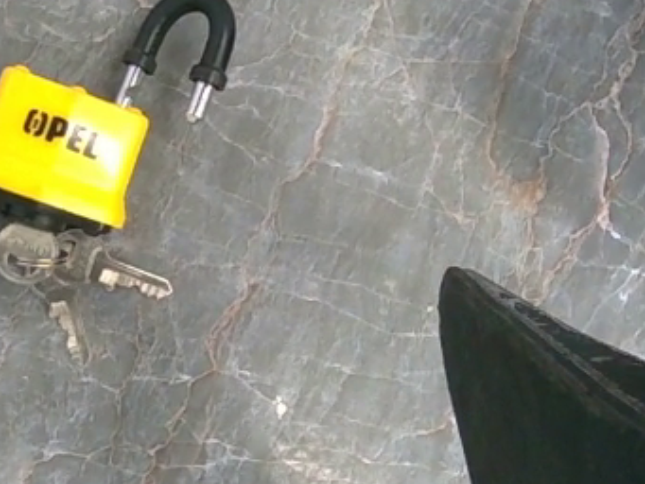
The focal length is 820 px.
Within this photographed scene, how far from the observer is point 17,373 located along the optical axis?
9.82 inches

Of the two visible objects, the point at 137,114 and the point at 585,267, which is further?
the point at 585,267

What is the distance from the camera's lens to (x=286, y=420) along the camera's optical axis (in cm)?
26.9

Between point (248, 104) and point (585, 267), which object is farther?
point (585, 267)

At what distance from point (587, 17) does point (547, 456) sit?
0.204 metres

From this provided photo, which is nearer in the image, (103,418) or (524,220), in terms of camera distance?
(103,418)

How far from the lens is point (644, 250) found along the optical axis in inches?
11.36

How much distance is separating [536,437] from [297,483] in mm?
174

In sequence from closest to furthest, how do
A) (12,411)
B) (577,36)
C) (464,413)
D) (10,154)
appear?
(464,413) < (10,154) < (12,411) < (577,36)

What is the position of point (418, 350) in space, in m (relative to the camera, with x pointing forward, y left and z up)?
(0.276, -0.030, -0.035)

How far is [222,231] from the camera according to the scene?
0.847ft

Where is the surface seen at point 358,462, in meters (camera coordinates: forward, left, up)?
(0.276, -0.010, -0.071)

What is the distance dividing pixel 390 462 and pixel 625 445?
0.643 feet

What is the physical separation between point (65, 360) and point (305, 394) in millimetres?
78

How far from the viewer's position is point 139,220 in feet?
0.828

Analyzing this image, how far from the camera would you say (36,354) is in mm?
250

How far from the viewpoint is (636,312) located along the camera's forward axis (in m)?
0.290

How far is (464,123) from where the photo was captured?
27.1 cm

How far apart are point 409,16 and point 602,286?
0.110 m

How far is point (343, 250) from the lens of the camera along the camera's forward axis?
26.7 cm

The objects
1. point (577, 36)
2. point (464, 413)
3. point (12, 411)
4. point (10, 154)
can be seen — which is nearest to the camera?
point (464, 413)

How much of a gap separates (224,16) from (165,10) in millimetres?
21

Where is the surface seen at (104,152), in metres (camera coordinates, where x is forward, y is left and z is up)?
(0.224, 0.061, 0.025)
